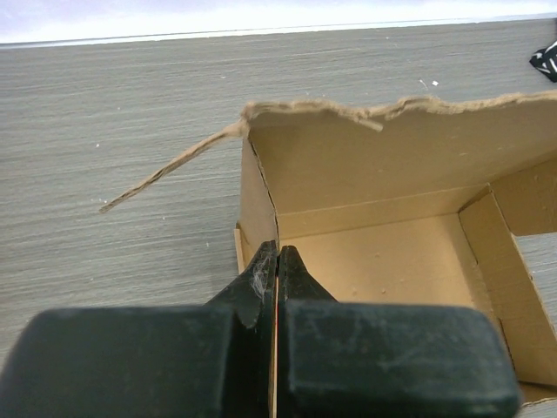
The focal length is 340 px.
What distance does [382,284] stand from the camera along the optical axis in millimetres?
343

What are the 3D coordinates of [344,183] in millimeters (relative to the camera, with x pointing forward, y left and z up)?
(238, -46, 19)

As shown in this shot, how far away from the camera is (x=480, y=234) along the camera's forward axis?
1.129 feet

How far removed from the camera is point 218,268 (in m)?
0.348

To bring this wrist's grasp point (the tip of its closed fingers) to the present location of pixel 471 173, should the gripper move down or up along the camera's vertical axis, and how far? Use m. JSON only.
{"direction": "up", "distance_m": 0.046}

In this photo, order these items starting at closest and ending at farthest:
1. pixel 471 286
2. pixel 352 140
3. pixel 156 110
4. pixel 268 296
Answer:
pixel 268 296 → pixel 352 140 → pixel 471 286 → pixel 156 110

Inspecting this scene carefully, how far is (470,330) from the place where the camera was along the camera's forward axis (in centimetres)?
3.3

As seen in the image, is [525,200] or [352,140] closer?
[352,140]

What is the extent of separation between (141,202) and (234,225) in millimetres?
104

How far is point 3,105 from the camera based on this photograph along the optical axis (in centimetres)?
39.5

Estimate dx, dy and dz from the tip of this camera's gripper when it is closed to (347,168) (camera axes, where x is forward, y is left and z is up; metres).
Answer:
(0.058, -0.044, 0.043)

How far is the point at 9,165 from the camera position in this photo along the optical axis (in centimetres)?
37.0

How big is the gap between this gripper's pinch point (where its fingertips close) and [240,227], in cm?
20.4

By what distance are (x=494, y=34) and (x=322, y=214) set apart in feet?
1.413

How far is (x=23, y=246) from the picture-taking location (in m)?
0.340

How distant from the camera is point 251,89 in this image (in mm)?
432

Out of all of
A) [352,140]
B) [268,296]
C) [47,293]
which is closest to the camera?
[268,296]

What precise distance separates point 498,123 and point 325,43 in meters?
0.355

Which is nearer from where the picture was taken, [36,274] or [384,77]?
[36,274]

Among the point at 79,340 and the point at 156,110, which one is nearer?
the point at 79,340

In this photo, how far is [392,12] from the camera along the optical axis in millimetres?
496

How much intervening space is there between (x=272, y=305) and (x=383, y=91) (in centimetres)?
42.7

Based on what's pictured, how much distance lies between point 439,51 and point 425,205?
0.277 m

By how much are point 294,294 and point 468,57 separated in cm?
53.0

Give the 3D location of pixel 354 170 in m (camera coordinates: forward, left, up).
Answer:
(0.214, -0.047, 0.025)

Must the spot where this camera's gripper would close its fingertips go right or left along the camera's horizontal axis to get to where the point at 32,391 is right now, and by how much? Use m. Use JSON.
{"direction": "left", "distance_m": 0.020}

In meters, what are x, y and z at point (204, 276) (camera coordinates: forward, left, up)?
(0.344, 0.075, -0.067)
